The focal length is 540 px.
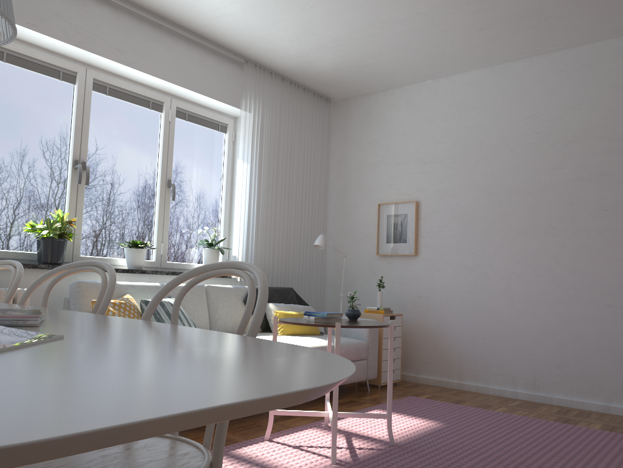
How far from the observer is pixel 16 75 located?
12.0ft

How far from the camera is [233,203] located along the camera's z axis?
5.11 meters

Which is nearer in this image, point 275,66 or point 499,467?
point 499,467

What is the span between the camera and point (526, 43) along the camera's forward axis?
441cm

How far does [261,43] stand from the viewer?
461 centimetres

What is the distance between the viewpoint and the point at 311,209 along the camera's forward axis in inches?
220

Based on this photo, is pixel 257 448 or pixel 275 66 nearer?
pixel 257 448

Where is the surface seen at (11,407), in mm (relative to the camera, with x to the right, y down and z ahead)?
(-213, 117, 384)

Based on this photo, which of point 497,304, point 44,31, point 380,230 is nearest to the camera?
point 44,31

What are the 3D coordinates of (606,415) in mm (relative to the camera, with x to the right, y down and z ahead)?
(2170, 1267, 3971)

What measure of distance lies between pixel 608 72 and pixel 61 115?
4.19m

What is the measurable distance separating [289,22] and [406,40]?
978 mm

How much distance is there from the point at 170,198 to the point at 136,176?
1.12 ft

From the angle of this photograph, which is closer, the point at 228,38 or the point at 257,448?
the point at 257,448

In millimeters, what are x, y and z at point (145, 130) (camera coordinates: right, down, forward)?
(-1368, -929, 4453)

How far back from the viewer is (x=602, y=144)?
4250mm

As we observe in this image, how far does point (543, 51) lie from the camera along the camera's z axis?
14.9 feet

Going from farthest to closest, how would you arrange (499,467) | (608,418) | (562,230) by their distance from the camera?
1. (562,230)
2. (608,418)
3. (499,467)

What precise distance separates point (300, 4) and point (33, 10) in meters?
1.80

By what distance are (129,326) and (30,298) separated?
2575 millimetres

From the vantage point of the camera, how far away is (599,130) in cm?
427

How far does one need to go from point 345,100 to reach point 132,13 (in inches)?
98.7

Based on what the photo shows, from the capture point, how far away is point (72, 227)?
391 cm
